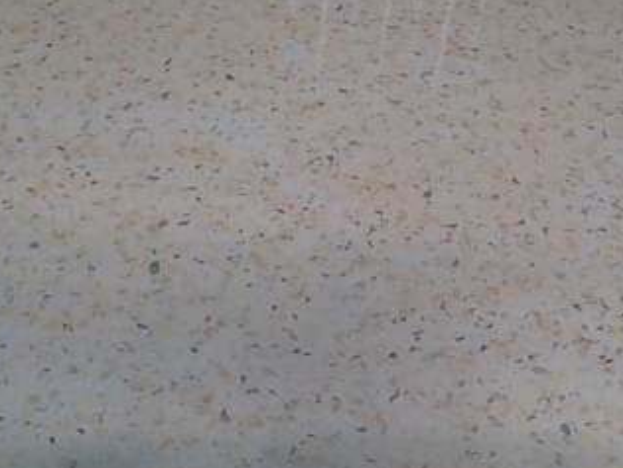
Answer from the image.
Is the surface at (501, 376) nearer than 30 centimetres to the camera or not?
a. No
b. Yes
b.
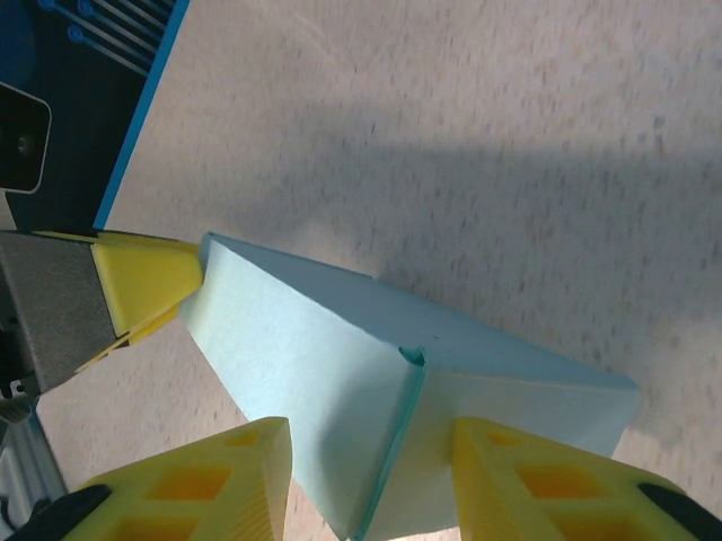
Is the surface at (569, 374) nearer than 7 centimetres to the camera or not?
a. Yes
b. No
b.
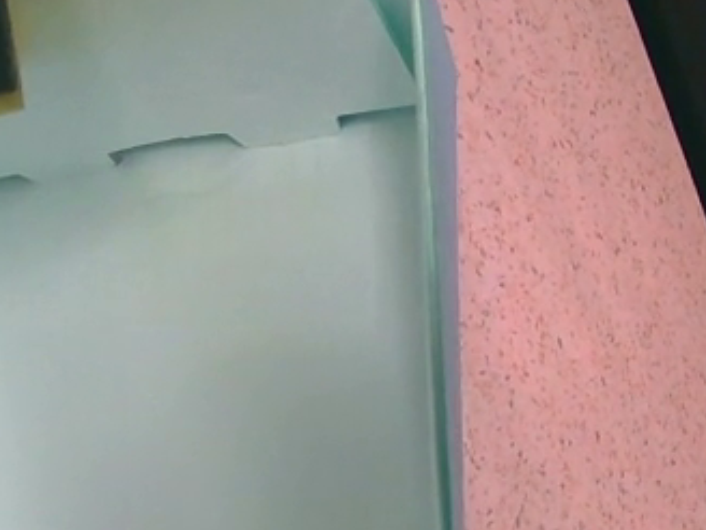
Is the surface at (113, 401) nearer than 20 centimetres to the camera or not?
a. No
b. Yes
b.
